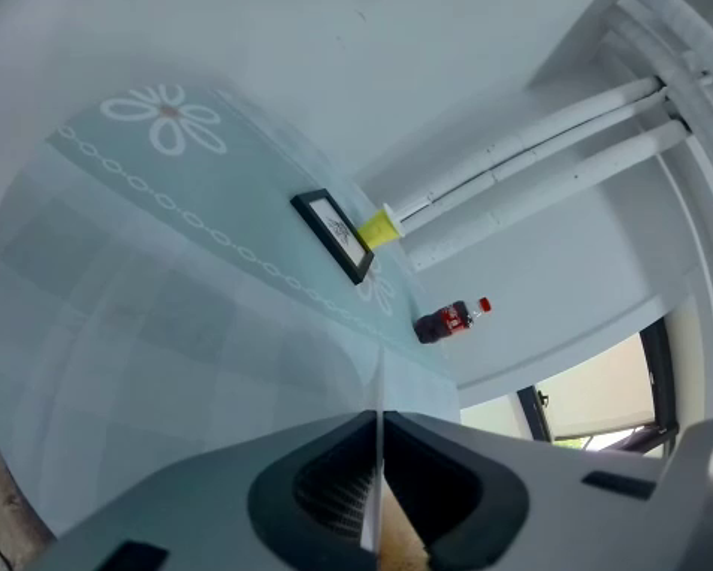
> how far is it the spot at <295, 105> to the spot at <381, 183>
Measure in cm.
50.8
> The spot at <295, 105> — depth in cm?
52.3
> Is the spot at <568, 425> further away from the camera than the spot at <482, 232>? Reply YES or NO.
YES.
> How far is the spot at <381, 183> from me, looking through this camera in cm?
94.8
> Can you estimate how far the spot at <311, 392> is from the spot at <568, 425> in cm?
180.7
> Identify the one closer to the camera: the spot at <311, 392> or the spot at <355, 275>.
spot at <311, 392>
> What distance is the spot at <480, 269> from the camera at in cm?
80.8
